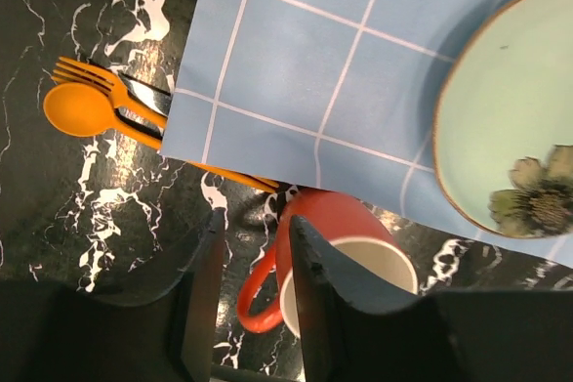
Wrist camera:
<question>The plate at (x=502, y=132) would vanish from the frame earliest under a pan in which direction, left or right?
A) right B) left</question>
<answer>B</answer>
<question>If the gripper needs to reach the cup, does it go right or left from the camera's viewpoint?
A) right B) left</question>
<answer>A</answer>
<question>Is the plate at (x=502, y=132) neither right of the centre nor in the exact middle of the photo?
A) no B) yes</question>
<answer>A</answer>
